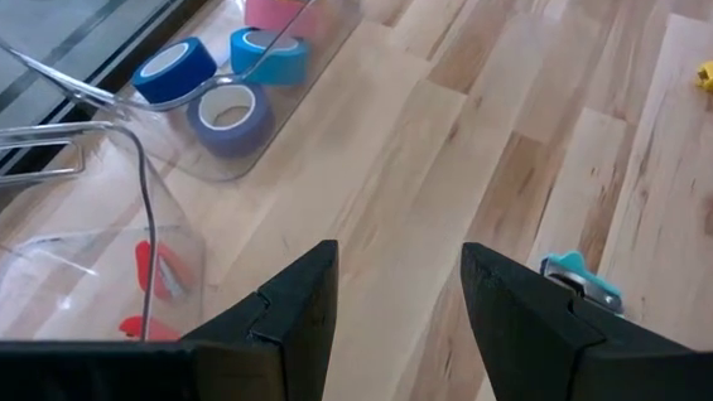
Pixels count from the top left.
Operator: Which one is more in the foreground, point <525, 254> or point <432, 35>? Reply in plain English.
Robot: Of point <525, 254> and point <432, 35>, the one in front from the camera's view is point <525, 254>.
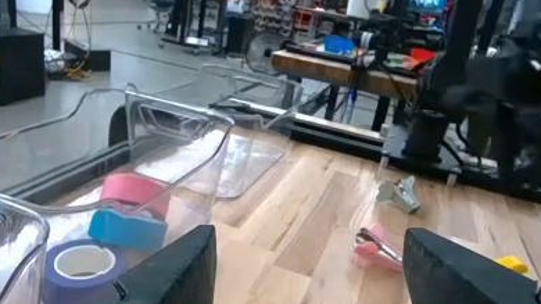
Operator: Which one is more in the foreground, point <285, 139> or point <38, 4>? Reply in plain English.
Robot: Of point <285, 139> and point <38, 4>, the one in front from the camera's view is point <285, 139>.
